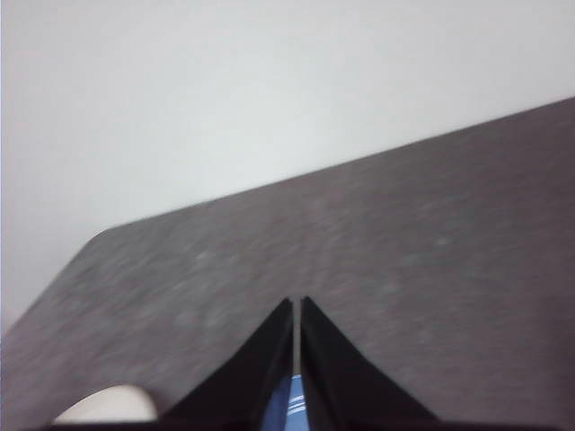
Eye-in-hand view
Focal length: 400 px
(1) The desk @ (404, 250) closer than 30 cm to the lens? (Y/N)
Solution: N
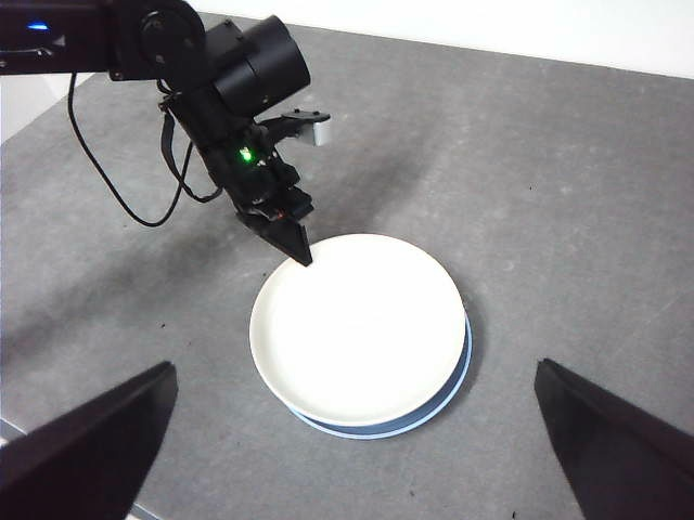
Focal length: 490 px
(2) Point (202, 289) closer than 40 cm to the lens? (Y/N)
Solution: N
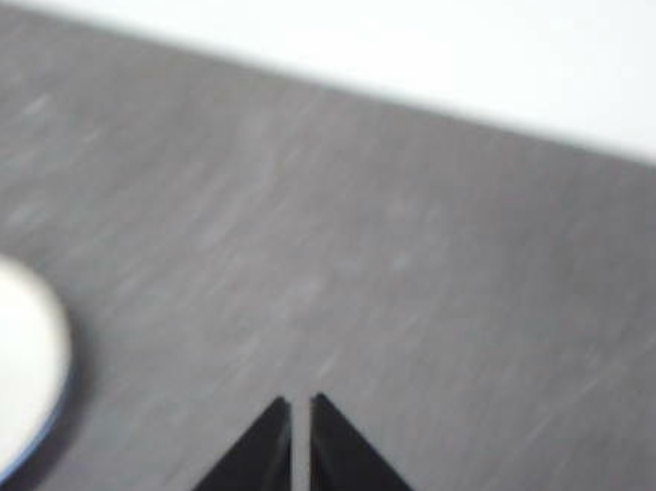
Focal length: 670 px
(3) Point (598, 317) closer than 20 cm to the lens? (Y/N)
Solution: N
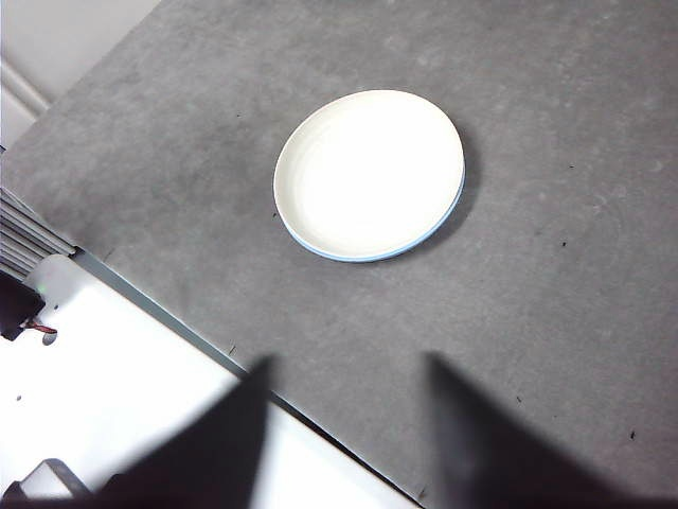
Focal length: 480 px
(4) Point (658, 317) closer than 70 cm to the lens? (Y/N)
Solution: Y
